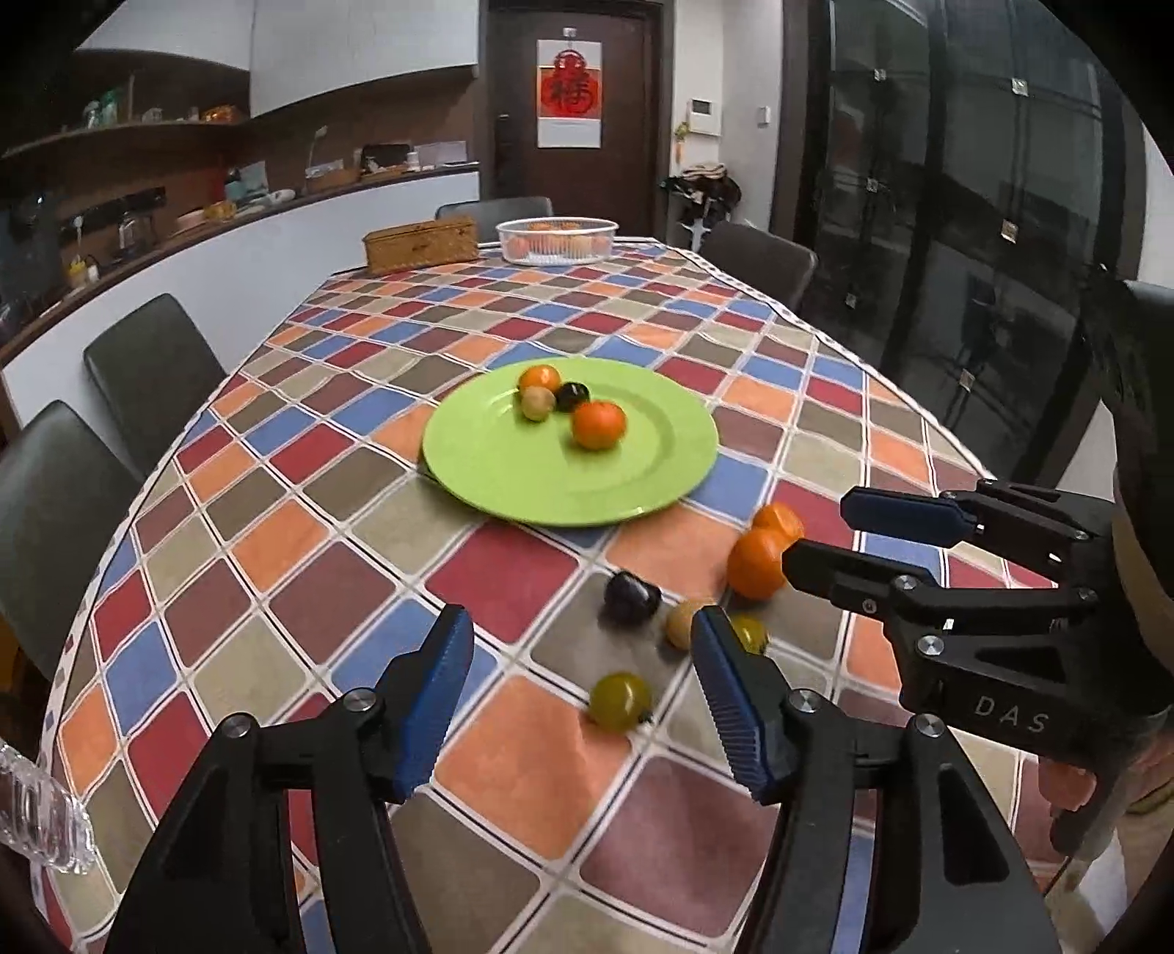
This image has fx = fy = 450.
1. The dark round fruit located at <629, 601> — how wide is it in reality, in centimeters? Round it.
That'd be about 3 centimeters.
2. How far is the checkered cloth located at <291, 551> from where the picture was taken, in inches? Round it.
Roughly 10 inches from the viewpoint.
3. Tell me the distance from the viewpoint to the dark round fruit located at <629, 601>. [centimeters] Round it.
I'd estimate 22 centimeters.
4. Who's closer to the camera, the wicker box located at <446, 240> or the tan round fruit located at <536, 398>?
The tan round fruit is closest.
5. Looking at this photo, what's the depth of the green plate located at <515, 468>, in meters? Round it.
Close to 0.31 meters.
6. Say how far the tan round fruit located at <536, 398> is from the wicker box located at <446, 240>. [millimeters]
approx 729 millimeters
